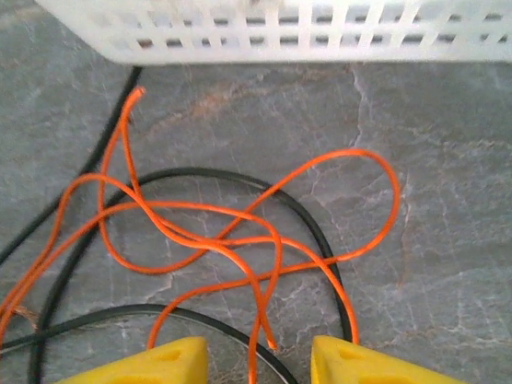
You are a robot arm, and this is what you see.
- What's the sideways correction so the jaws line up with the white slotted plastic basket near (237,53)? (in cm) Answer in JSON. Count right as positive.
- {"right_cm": -0.9}
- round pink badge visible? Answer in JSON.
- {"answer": false}
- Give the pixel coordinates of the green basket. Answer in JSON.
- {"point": null}
